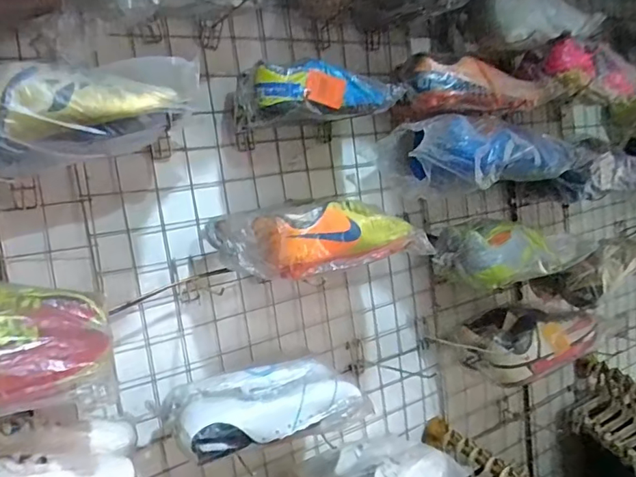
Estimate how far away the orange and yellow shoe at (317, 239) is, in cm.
71.2
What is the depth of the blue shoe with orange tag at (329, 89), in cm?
70.2
